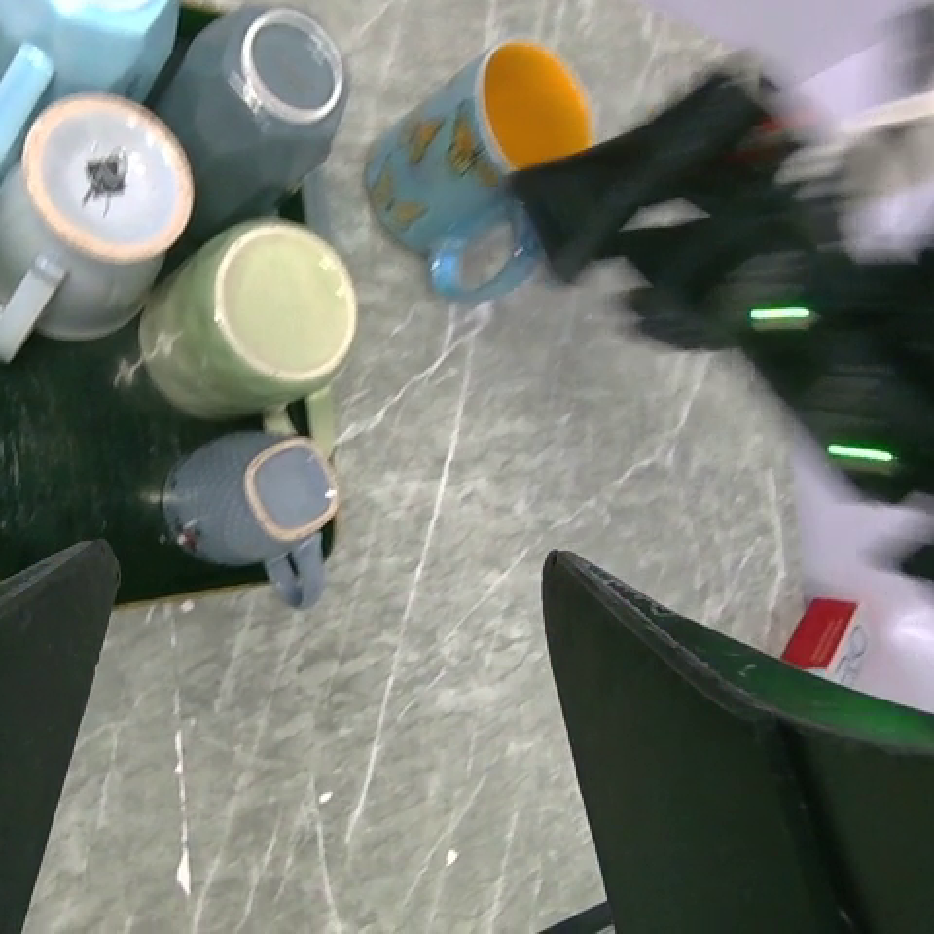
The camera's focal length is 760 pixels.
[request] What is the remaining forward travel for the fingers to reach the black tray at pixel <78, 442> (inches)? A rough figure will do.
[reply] 7 in
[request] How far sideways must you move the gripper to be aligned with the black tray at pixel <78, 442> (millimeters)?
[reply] 135 mm left
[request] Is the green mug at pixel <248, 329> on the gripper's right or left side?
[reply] left
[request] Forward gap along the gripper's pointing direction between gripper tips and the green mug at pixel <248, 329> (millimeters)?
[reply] 179 mm
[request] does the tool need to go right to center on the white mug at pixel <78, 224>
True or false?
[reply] false
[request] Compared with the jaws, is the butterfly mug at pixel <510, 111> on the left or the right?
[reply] right
